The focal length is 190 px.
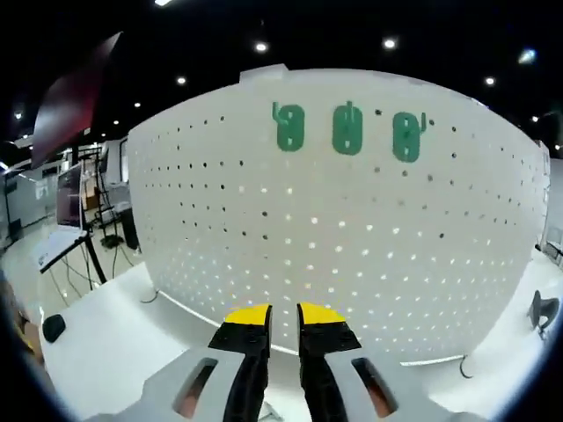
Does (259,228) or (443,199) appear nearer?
(443,199)

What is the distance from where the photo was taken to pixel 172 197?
0.757 ft

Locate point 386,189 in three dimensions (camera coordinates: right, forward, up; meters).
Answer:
(0.087, 0.139, 0.024)

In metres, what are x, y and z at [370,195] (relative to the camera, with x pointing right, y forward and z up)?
(0.074, 0.146, 0.018)

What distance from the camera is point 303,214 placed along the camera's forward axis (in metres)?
0.17

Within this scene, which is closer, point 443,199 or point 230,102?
point 443,199

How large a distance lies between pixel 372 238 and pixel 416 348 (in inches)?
8.15

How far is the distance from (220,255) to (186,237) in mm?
64

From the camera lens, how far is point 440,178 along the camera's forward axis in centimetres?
11.8

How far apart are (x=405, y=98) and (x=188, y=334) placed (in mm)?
443

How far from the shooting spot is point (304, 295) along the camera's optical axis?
198 mm

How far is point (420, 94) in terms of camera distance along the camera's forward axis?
0.10m

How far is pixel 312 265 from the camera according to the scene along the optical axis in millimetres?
183

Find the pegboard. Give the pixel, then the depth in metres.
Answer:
(333, 238), 0.168 metres

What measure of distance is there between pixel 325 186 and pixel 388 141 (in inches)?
2.74

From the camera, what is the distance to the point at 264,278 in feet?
0.69

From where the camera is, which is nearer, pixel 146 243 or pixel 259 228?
pixel 259 228

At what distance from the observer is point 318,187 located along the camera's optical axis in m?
0.16
